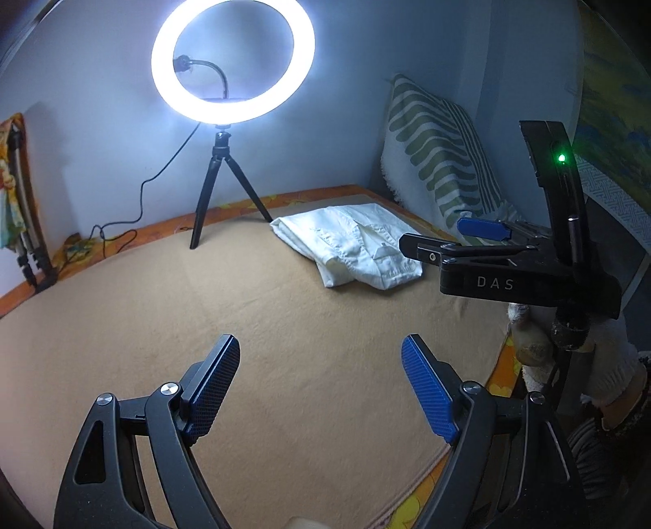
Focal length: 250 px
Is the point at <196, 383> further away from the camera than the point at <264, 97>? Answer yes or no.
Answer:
No.
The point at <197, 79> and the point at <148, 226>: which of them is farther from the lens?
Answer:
The point at <148, 226>.
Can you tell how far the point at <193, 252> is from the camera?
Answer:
38.7 cm.
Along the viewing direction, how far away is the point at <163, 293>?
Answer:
30.2 cm.
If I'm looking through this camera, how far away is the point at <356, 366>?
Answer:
26.2 cm.
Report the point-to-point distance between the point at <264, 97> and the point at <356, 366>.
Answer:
42.0 cm.
